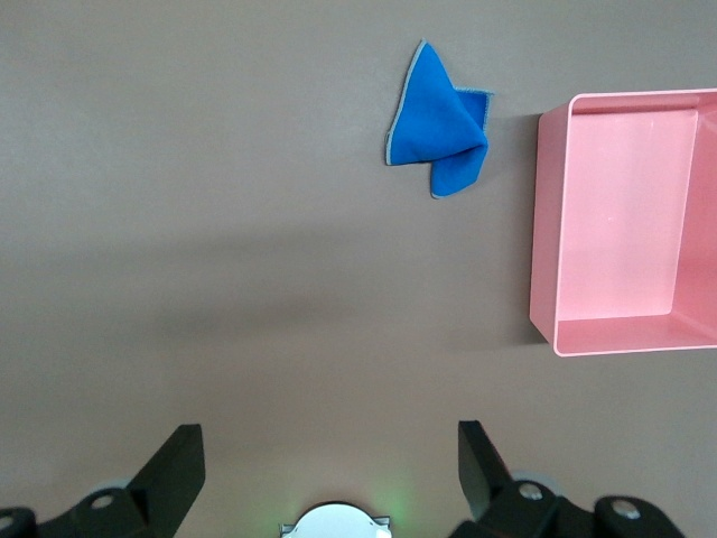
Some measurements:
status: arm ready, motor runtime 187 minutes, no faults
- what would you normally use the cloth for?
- wiping and cleaning surfaces
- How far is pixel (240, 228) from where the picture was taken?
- 610 millimeters
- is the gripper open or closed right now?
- it's open
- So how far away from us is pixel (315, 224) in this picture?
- 612 millimeters
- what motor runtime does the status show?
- 187 minutes
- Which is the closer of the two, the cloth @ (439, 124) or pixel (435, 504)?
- the cloth @ (439, 124)
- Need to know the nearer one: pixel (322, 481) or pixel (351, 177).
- pixel (351, 177)
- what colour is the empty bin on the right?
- the bin is pink.
